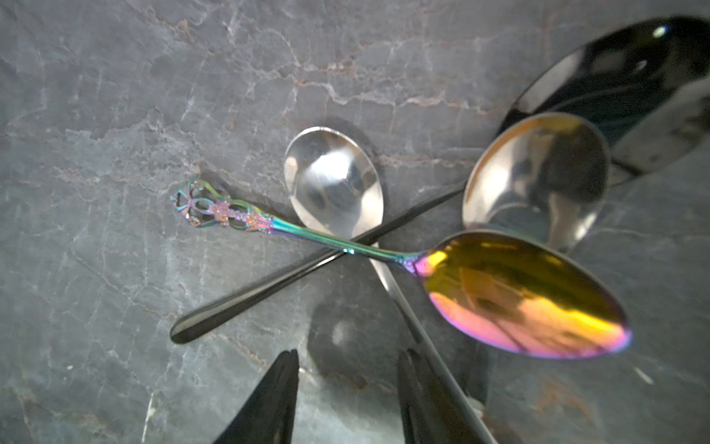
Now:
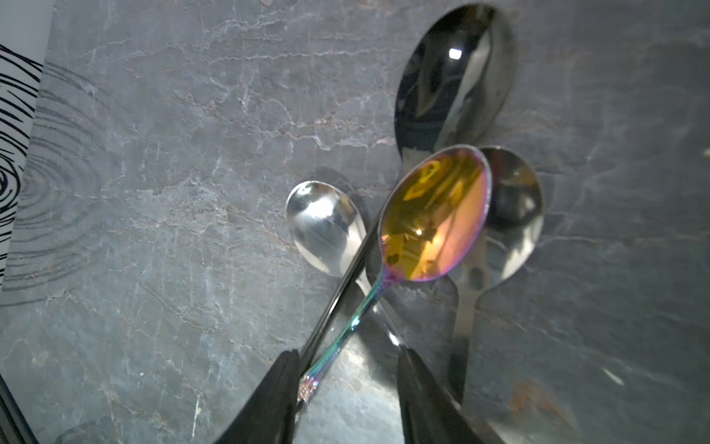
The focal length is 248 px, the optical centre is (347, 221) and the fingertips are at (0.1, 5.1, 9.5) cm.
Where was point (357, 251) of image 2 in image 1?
[374, 227]
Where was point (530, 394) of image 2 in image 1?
[557, 392]
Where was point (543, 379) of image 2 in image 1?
[571, 377]
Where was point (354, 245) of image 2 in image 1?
[369, 214]
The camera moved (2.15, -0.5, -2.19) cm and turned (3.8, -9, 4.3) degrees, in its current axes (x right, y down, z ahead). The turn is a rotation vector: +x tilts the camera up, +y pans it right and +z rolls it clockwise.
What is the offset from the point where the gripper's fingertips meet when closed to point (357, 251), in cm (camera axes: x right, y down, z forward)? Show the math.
In image 1: (374, 227)
Lens distortion: small
Without the rotation = (374, 227) rotated by (-3.8, 9, -4.3) degrees = (416, 240)
Parallax in x = 416 − 357 = 59 px
Pixels from centre = 416 − 347 = 69 px
Depth = (focal length × move right − pixels from centre × move ahead) / parallax = (248 × 2.15 − 69 × (-2.19)) / 59 = (533.2 − (-151.11)) / 59 = 684.31 / 59 = 11.6 cm
Right of the camera = (x − centre x) × depth / focal length = (357 − 347) × 11.6 / 248 = 0.5 cm
Down from the camera = (y − centre y) × depth / focal length = (251 − 221) × 11.6 / 248 = 1.4 cm
From the fingertips = (right, down, depth) − fingertips = (0.5, 1.4, 11.6) − (0.1, 5.1, 9.5) = (0.4, -3.7, 2.1) cm
Between the fingers? no
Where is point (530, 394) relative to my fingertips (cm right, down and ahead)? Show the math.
In image 1: (557, 392)
Lens distortion: small
Without the rotation = (557, 392) rotated by (-3.8, 9, -4.3) degrees = (667, 430)
Parallax in x = 667 − 530 = 137 px
Pixels from centre = 667 − 347 = 320 px
Depth = (focal length × move right − pixels from centre × move ahead) / parallax = (248 × 2.15 − 320 × (-2.19)) / 137 = (533.2 − (-700.8)) / 137 = 1234 / 137 = 9.0 cm
Right of the camera ≈ 6.7 cm
Down from the camera ≈ 5.8 cm
From the fingertips = (right, down, depth) − fingertips = (6.7, 5.8, 9.0) − (0.1, 5.1, 9.5) = (6.6, 0.7, -0.5) cm
Between the fingers? no
